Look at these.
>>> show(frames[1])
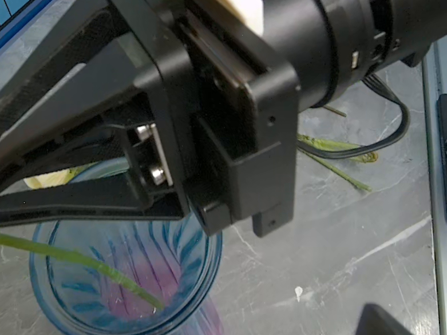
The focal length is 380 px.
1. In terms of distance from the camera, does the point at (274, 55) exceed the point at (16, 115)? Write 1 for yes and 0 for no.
0
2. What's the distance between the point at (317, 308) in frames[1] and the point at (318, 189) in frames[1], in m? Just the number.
0.130
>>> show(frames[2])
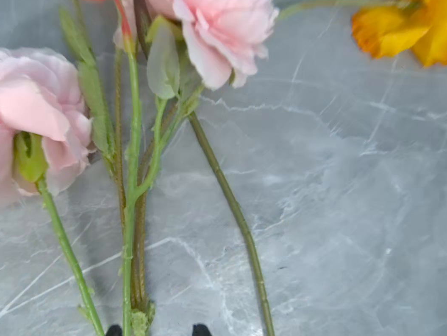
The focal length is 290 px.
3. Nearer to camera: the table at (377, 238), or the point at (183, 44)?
point at (183, 44)
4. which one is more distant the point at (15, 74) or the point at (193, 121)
point at (193, 121)
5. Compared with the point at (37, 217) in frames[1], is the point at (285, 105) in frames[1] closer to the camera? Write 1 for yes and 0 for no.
1
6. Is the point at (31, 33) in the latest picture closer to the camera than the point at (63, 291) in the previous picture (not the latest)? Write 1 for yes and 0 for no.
1
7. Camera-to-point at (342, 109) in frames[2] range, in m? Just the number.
0.191
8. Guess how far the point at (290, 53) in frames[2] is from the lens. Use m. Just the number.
0.187
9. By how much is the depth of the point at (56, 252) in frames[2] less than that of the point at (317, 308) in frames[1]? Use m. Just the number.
0.268
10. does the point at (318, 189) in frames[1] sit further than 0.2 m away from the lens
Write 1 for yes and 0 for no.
1
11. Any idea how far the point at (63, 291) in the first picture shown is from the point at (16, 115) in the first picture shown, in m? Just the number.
0.104
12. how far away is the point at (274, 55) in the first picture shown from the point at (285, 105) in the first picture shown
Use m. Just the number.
0.012
